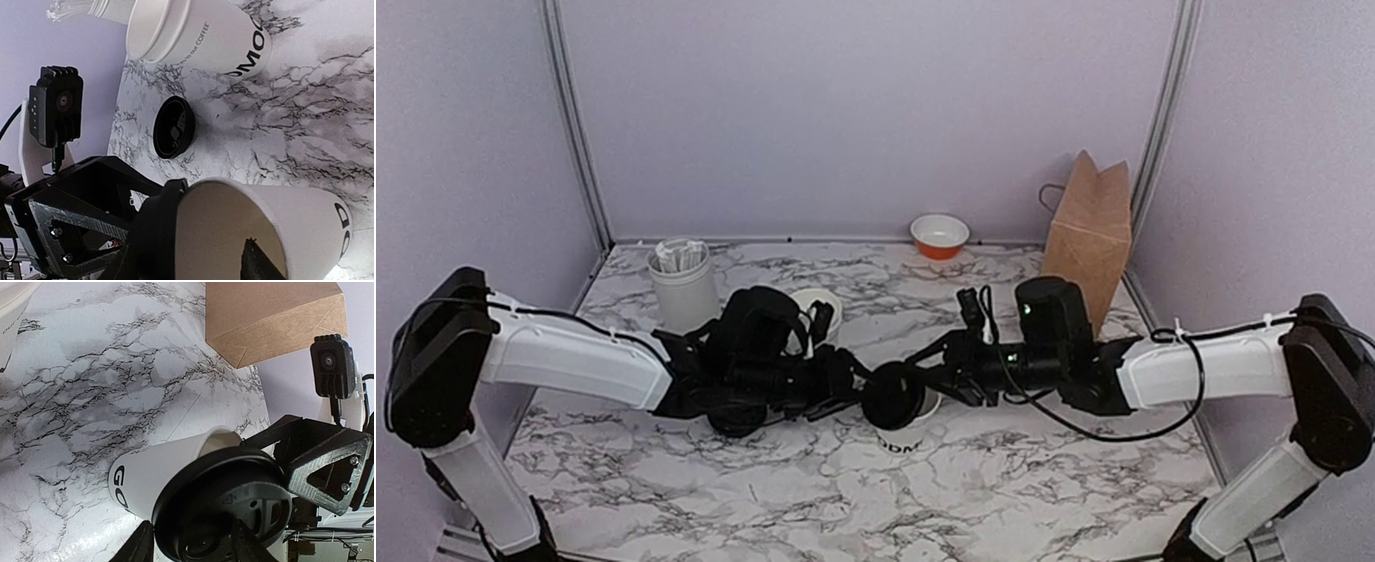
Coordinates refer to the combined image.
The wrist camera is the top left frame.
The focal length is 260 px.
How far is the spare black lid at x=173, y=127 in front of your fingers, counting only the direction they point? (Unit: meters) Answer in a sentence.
The remaining forward travel before the fingers are even with the spare black lid at x=173, y=127 is 0.277 m.
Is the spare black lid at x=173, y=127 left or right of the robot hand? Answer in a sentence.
The lateral correction needed for the spare black lid at x=173, y=127 is to the left.
